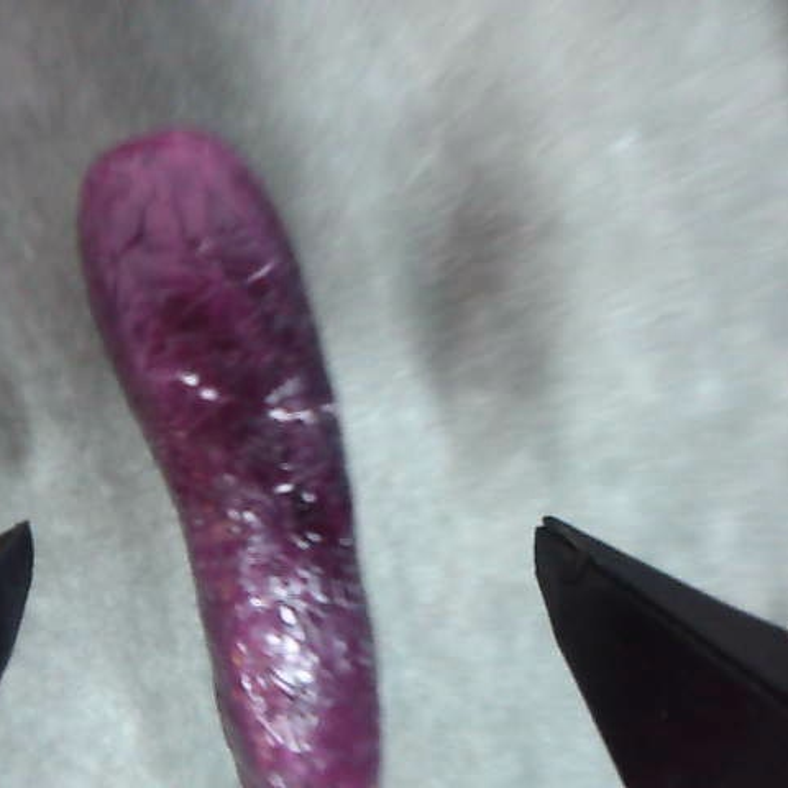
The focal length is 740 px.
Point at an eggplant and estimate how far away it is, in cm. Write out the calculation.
Pixel: (243, 475)
Opposite edges: (171, 489), (340, 436)
Size in pixels = sqrt((340 - 171)^2 + (489 - 436)^2) = 177 px
Actual size: about 3.2 cm
Depth = focal length * actual size / size in pixels = 740 * 3.2 / 177 = 13.4 cm
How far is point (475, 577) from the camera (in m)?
0.17
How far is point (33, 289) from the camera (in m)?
0.15
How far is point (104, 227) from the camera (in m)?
0.13
